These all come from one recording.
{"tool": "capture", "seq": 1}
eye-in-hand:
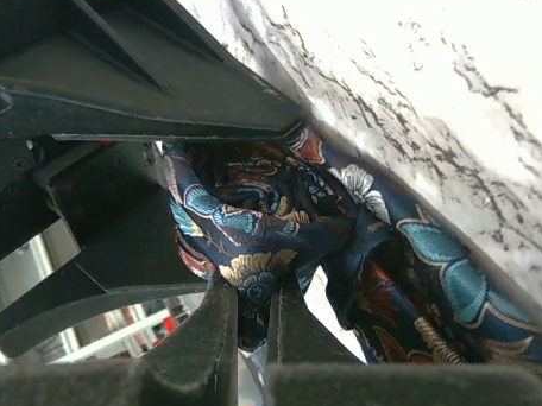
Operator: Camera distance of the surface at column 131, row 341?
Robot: approximately 2114 millimeters
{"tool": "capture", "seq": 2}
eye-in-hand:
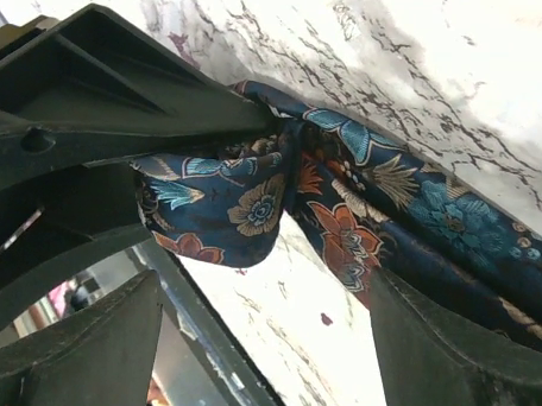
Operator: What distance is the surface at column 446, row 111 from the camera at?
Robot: approximately 122 millimeters
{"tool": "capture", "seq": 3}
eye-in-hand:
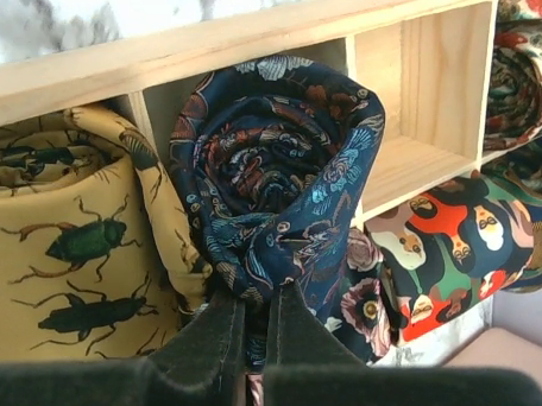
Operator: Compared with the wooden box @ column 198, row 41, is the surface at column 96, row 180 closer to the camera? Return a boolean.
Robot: true
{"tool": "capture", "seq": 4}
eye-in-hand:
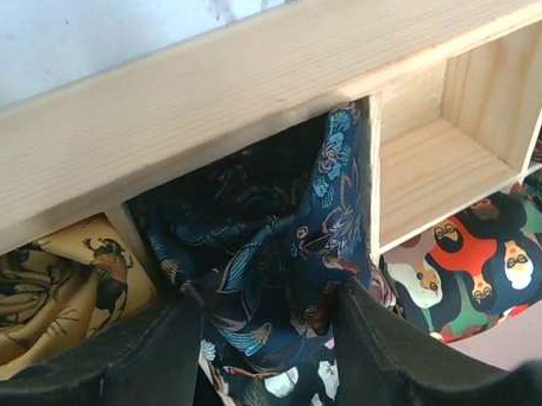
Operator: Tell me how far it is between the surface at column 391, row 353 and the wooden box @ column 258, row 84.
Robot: approximately 74 millimeters
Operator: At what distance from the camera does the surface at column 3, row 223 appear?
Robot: approximately 103 millimeters
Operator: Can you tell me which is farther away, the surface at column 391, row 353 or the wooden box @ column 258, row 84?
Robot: the wooden box @ column 258, row 84
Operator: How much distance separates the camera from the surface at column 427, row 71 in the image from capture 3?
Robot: approximately 206 millimeters
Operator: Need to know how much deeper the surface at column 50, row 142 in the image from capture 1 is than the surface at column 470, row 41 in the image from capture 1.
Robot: approximately 105 millimeters
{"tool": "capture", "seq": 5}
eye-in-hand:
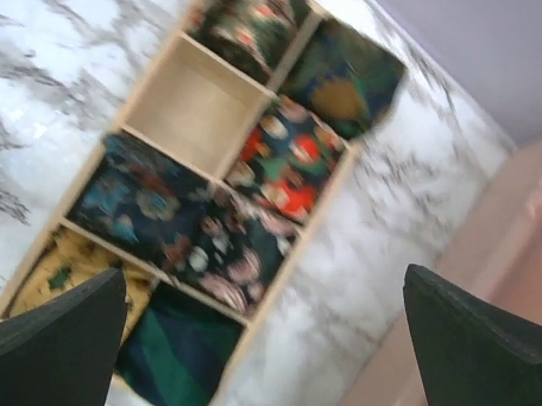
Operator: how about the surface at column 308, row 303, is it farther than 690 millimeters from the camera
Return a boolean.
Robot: false
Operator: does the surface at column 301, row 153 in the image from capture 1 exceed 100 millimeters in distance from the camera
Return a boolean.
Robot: true
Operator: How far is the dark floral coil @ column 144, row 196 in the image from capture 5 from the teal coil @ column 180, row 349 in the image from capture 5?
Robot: approximately 100 millimeters
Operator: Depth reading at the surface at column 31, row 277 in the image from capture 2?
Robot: approximately 171 millimeters
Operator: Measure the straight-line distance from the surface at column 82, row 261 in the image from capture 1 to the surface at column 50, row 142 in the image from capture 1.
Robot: approximately 52 millimeters
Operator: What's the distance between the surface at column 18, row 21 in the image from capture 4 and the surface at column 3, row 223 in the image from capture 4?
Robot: approximately 57 millimeters
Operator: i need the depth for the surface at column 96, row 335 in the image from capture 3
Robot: approximately 125 millimeters
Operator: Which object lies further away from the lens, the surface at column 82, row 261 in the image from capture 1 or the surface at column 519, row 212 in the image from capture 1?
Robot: the surface at column 82, row 261 in the image from capture 1
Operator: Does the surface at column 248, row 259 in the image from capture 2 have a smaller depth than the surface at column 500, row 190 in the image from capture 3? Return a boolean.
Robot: true
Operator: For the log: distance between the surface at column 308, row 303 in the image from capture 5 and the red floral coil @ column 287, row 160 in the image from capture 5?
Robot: approximately 145 millimeters
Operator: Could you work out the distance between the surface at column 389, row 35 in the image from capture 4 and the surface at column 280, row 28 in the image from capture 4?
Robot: approximately 33 millimeters
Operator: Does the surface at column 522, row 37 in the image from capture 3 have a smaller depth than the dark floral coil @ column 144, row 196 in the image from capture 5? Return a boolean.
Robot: true
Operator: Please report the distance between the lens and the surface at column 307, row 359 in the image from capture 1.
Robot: approximately 77 millimeters
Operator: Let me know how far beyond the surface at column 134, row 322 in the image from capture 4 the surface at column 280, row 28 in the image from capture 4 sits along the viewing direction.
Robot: approximately 41 millimeters
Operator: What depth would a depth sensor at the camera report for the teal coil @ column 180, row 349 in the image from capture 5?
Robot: approximately 295 millimeters
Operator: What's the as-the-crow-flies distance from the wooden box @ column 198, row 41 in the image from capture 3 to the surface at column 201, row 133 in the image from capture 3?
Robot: approximately 27 millimeters
